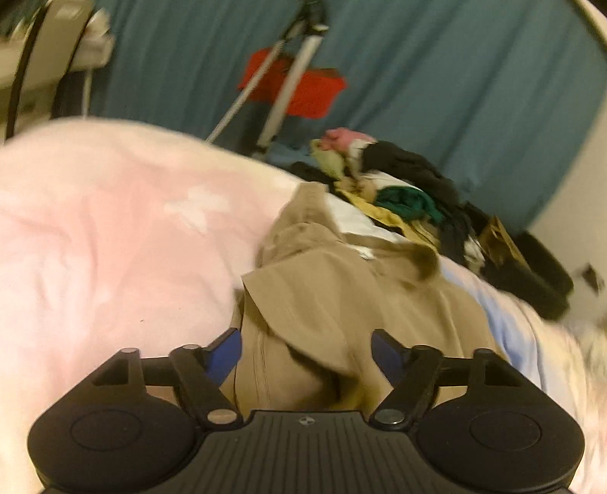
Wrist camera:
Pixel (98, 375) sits 71 mm from the camera.
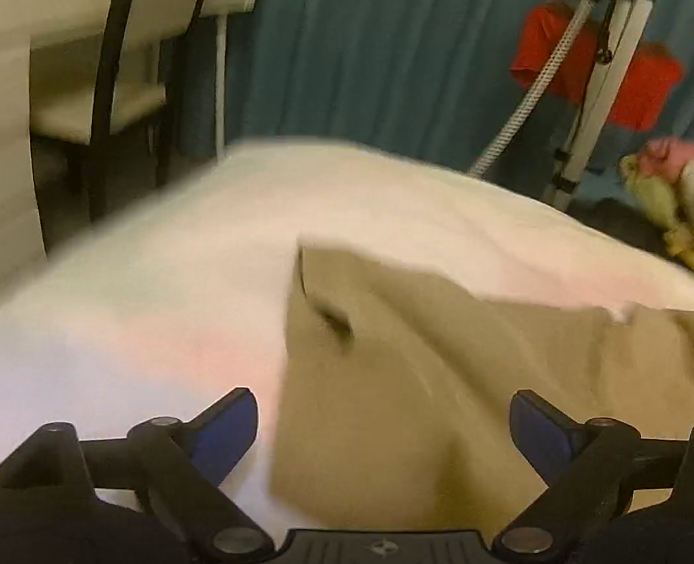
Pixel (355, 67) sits 1381 mm from the camera.
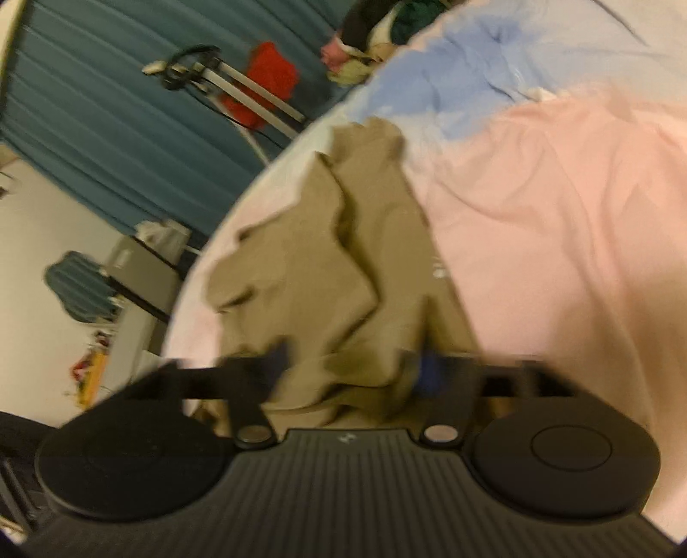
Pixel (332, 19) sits 1066 mm from the camera.
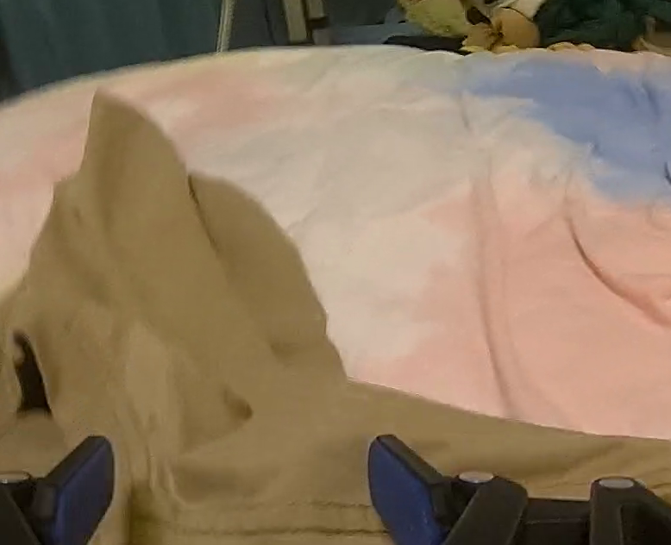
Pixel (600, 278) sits 322 mm from the camera.
